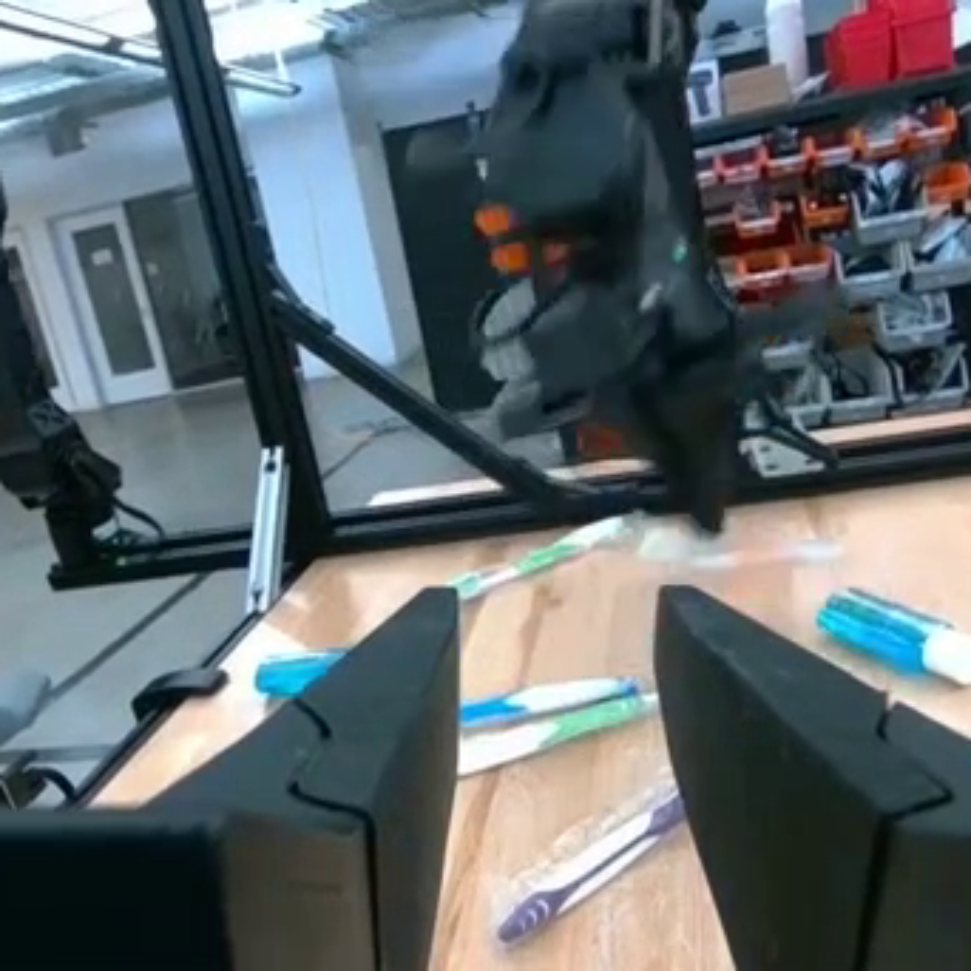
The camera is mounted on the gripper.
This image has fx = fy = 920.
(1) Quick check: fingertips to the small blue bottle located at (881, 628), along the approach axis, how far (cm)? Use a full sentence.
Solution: To be level with the small blue bottle located at (881, 628), the gripper must still advance 32.2 cm.
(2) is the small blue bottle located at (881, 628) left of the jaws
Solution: No
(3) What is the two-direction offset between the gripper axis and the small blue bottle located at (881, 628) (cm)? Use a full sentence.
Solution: In the gripper's frame, pointing the fingers straight at the small blue bottle located at (881, 628) calls for a shift of 20.5 cm right and 19.2 cm down.
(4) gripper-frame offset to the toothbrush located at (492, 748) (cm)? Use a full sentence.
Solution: The TCP reaches the toothbrush located at (492, 748) after a tool-frame translation of 0.2 cm right, 24.0 cm down and 28.8 cm forward.
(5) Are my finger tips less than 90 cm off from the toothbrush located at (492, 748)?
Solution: Yes
